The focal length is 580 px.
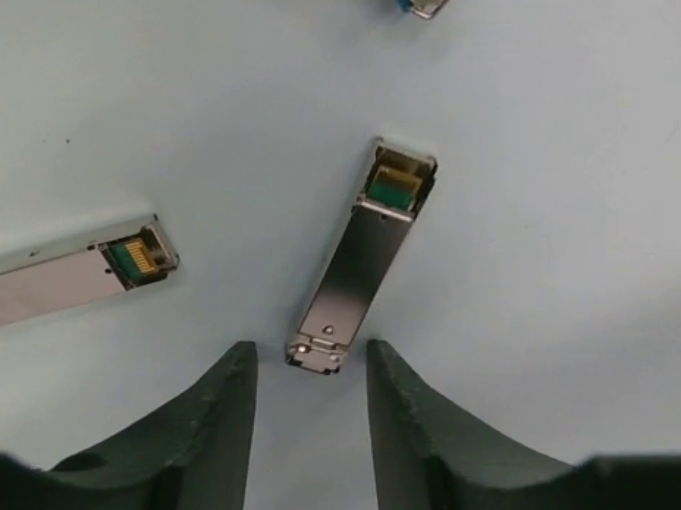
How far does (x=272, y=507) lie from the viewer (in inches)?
7.19

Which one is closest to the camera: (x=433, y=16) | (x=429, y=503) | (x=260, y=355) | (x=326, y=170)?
(x=429, y=503)

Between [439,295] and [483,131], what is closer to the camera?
[483,131]

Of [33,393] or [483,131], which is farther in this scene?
[33,393]

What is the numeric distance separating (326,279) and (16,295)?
0.231 ft

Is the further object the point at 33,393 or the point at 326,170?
the point at 33,393

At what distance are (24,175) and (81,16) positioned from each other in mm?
36

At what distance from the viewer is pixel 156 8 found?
0.338 feet

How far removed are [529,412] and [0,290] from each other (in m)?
0.140

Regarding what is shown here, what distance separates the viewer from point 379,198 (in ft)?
0.399

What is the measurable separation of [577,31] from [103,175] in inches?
3.81

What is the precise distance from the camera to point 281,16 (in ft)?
0.344

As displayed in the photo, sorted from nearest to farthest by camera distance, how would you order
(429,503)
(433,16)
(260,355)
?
(429,503) < (433,16) < (260,355)

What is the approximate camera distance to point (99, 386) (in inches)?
5.98

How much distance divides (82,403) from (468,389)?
4.23 inches

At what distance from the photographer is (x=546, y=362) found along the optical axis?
15.2cm

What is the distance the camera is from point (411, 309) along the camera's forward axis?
141mm

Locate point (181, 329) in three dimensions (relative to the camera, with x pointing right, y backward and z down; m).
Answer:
(-0.040, -0.142, 0.019)

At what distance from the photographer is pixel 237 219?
126 mm

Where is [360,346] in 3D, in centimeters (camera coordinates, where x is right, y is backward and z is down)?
(0.5, -14.7, 2.4)

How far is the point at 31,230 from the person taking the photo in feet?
0.414

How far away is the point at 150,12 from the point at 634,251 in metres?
0.114

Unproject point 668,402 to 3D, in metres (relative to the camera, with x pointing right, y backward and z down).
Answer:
(0.092, -0.161, 0.041)
